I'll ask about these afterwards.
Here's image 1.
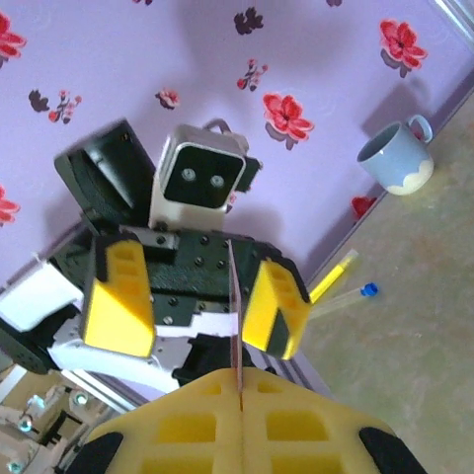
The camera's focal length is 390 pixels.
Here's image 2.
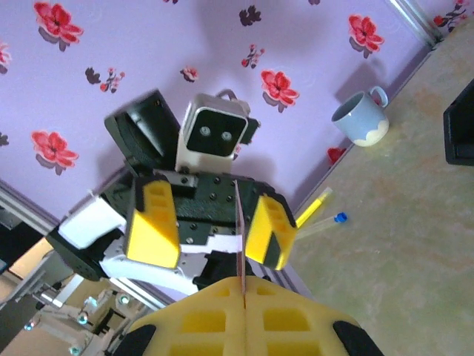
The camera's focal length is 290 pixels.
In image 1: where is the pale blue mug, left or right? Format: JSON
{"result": "right"}

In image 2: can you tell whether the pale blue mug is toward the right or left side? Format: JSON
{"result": "right"}

